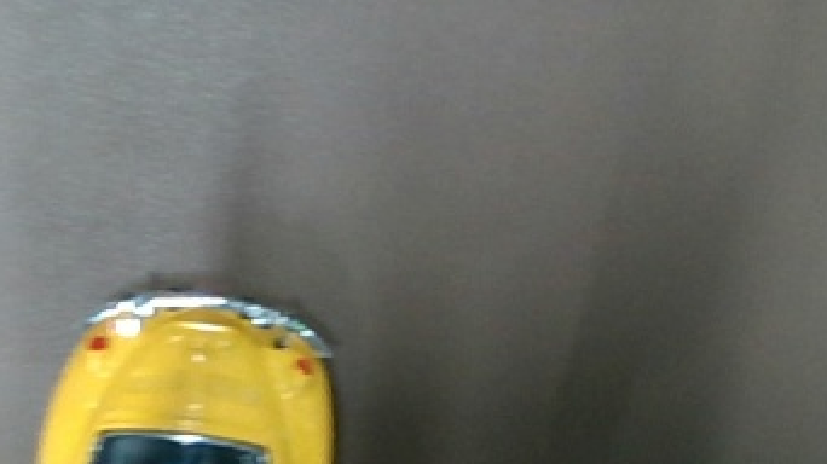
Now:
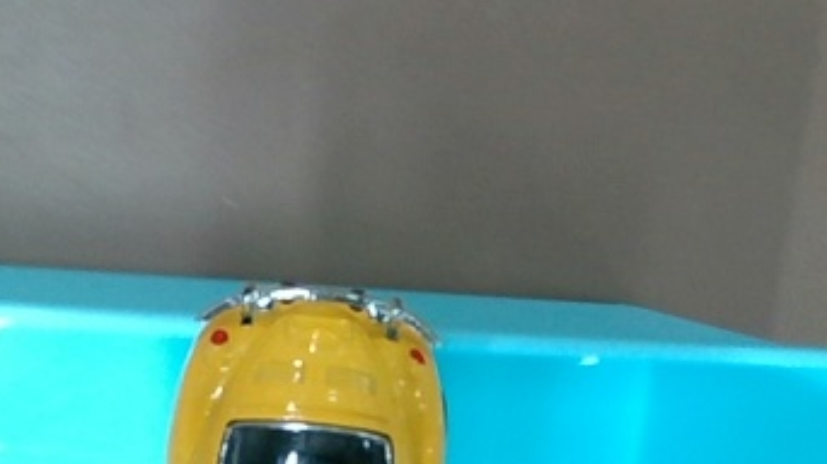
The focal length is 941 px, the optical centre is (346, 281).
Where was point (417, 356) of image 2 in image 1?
moved
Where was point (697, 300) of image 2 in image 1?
out of view
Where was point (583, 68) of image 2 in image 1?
out of view
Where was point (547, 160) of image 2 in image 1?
out of view
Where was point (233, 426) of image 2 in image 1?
moved
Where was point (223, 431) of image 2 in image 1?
moved
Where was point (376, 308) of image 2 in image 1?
moved
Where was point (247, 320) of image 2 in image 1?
moved
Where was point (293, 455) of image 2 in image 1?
moved
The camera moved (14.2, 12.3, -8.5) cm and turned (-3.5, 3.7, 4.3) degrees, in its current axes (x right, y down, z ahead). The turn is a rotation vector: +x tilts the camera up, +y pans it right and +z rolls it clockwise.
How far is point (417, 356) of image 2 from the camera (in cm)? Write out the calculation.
In image 1: it moved, so can't triangulate
Estimated depth ≈ 15.9 cm
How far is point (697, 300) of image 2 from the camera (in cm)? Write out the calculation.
In image 1: out of view, so can't triangulate
Estimated depth ≈ 30.6 cm
